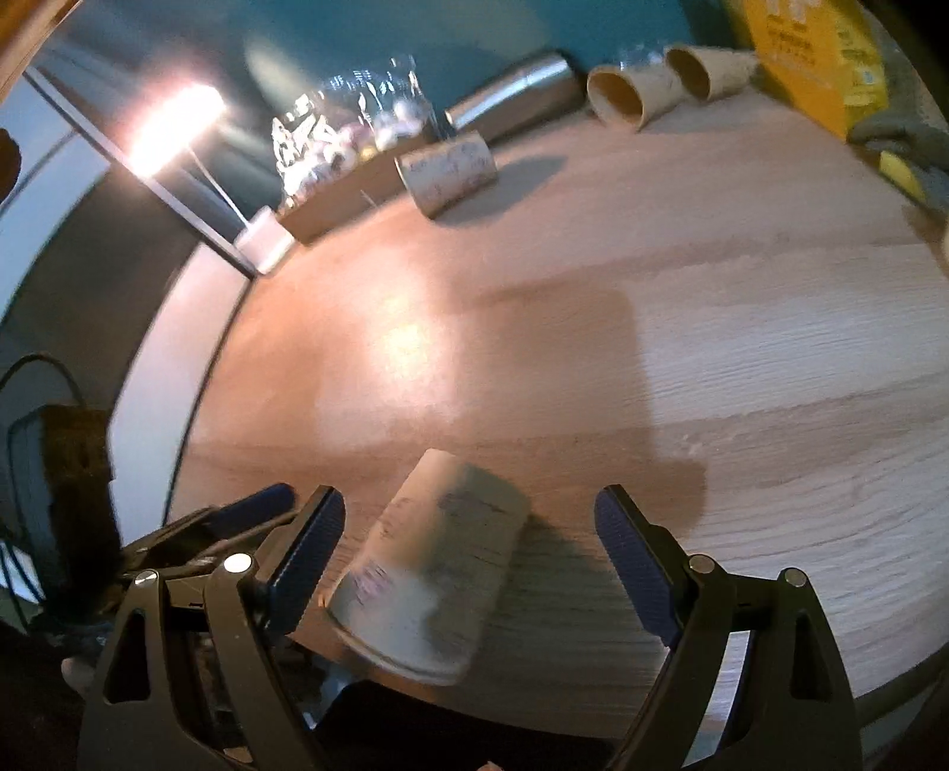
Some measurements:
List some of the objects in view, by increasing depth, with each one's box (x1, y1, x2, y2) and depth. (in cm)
- paper cup: [396, 132, 498, 218]; 28.3 cm
- cardboard box: [278, 126, 437, 244]; 38.6 cm

